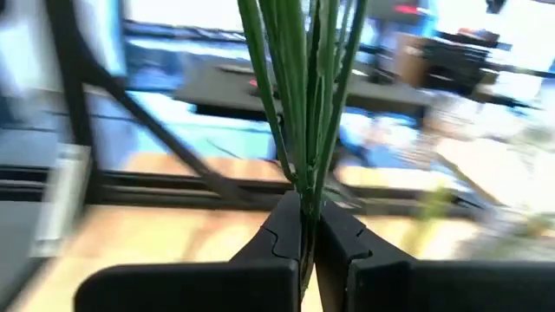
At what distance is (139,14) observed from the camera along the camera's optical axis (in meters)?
2.367

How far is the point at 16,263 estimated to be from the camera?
13.45 inches

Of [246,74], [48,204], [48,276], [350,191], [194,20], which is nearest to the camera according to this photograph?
[48,276]

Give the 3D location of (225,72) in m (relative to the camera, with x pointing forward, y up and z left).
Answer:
(1.057, 0.319, 0.214)

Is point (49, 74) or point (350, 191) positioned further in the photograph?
point (350, 191)

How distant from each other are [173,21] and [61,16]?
8.018 ft

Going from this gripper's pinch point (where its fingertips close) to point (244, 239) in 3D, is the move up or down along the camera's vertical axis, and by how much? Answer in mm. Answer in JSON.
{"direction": "down", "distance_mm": 109}

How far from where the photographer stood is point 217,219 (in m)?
0.464

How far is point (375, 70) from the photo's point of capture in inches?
39.25

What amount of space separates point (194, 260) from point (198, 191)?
13.7 cm

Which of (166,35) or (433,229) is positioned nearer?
(433,229)

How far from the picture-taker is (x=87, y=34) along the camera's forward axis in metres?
0.349

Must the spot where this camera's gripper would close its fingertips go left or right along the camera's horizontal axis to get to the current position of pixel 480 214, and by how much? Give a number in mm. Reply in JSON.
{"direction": "right", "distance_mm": 398}

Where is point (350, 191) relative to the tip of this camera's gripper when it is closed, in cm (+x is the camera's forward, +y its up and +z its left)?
(45.5, -5.0, -12.6)

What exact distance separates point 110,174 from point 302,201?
1.615 feet

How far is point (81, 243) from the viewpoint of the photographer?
1.247 ft

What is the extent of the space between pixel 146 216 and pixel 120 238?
2.15 inches

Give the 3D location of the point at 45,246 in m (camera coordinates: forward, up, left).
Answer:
(0.361, -0.116, 0.308)

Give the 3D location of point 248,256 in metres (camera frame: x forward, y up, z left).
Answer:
(0.060, -0.021, 0.007)

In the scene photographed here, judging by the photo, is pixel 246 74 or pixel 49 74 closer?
pixel 49 74

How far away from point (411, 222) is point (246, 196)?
1.043 feet

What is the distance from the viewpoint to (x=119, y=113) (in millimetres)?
388

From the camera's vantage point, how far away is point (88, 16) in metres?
0.353

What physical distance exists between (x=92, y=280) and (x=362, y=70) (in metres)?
1.057

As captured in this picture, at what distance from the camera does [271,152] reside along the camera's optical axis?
2.288 feet

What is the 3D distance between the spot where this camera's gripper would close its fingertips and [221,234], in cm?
35.8

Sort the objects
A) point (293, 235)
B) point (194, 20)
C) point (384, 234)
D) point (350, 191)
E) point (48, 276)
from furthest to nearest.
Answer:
1. point (194, 20)
2. point (350, 191)
3. point (384, 234)
4. point (48, 276)
5. point (293, 235)
